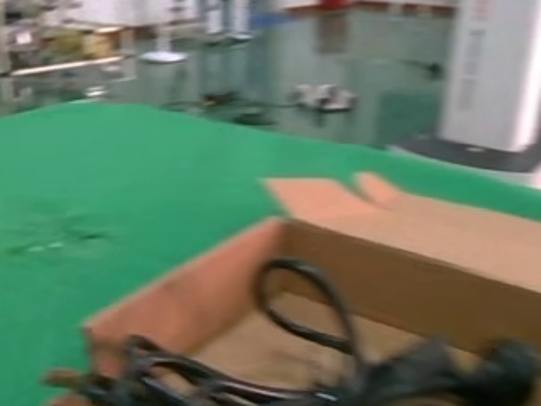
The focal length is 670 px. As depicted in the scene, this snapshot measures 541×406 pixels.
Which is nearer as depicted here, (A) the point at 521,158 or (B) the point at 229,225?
(B) the point at 229,225

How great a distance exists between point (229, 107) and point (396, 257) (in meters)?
3.882

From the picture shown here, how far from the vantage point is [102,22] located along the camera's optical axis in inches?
210.99

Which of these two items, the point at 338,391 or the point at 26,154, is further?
the point at 26,154

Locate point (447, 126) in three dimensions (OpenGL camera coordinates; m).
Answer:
(0.658, 0.286, -2.552)

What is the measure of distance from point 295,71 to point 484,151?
9.568 feet

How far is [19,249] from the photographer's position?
0.500m

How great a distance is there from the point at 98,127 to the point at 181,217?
0.304 meters

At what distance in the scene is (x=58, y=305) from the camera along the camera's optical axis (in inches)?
16.86

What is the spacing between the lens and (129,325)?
12.91 inches

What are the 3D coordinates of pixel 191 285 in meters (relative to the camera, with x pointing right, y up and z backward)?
(-0.044, -0.046, -0.368)

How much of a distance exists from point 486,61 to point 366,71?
9.464ft

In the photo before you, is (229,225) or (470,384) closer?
(470,384)

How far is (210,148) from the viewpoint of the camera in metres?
0.759

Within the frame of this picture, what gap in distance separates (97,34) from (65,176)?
4500mm

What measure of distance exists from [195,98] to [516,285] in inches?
163.66

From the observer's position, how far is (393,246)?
41.2 cm

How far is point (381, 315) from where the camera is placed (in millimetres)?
422

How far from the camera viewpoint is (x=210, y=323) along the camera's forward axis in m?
0.388

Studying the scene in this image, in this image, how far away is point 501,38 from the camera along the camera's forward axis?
7.771 feet

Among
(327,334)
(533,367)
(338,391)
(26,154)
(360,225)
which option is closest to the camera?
(338,391)

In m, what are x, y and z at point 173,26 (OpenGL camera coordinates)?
(-0.906, 1.633, -6.150)

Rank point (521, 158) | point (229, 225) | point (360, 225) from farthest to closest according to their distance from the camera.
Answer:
point (521, 158) → point (229, 225) → point (360, 225)
